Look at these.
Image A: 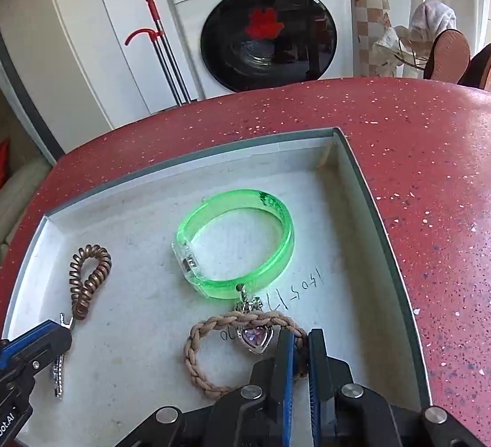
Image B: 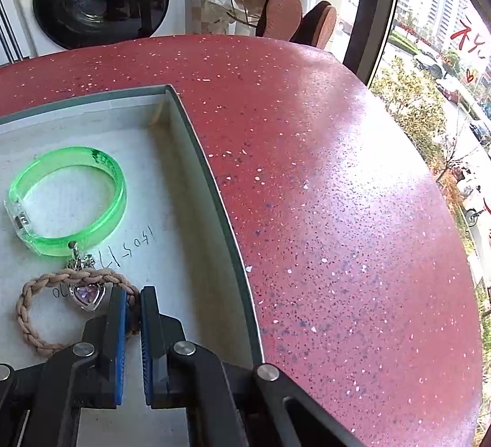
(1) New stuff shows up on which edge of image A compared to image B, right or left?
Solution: left
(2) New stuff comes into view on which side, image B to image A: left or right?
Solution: left
